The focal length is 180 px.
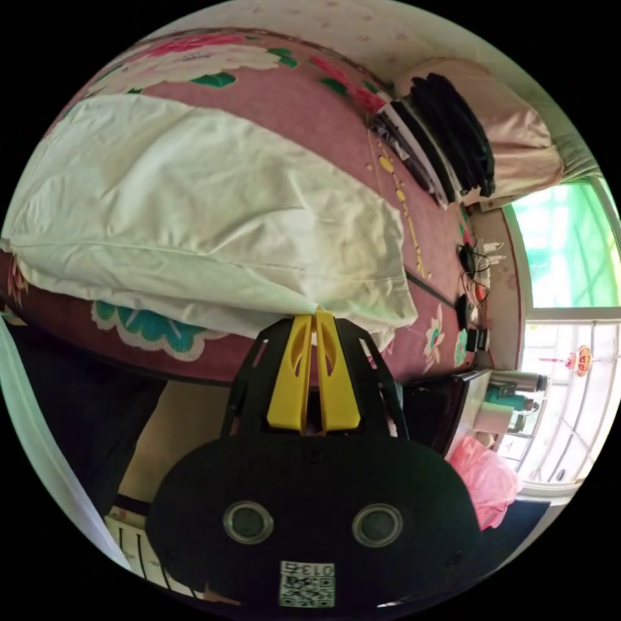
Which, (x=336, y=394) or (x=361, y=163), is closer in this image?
(x=336, y=394)

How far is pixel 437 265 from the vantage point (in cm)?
52.3

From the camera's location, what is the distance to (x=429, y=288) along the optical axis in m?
0.483

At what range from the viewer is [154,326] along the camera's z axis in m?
0.184

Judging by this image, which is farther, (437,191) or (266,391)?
(437,191)

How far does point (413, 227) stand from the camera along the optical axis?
0.455 meters

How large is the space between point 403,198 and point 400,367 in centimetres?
48.6

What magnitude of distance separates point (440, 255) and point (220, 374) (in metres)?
0.738

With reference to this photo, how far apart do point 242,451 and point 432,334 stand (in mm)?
609

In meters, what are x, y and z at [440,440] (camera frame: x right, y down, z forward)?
(0.365, 0.354, 0.364)

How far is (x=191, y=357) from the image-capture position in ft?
0.686

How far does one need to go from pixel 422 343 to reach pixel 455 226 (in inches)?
28.84

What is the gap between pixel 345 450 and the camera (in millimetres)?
46

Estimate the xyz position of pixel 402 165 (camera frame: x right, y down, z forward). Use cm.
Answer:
(32.8, -54.7, 48.2)

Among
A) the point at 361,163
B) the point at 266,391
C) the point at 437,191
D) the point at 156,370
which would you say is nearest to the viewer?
the point at 266,391

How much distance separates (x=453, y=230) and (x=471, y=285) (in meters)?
0.306

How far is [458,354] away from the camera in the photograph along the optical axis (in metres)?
0.663

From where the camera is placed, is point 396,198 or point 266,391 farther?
point 396,198

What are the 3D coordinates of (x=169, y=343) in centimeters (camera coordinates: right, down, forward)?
(-18.8, 3.7, 19.5)

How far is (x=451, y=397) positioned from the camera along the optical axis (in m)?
0.390

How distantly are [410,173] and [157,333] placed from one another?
0.862 metres

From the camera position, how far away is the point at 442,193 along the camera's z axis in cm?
52.7

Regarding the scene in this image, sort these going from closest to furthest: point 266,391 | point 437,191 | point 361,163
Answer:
point 266,391, point 361,163, point 437,191
